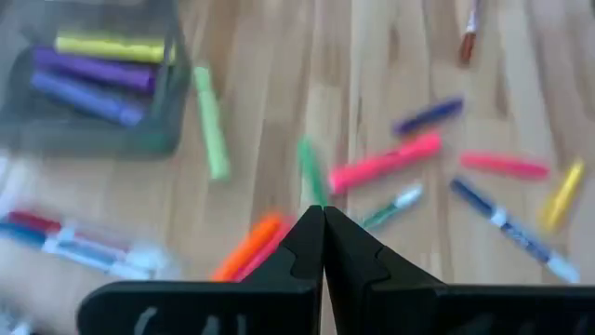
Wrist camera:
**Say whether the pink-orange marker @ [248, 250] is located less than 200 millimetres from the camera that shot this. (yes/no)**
No

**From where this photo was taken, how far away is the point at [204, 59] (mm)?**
316 millimetres

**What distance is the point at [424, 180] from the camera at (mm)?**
293 millimetres

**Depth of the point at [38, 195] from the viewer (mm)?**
262 millimetres

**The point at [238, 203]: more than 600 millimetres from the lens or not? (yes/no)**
No

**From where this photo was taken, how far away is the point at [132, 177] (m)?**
0.274 metres

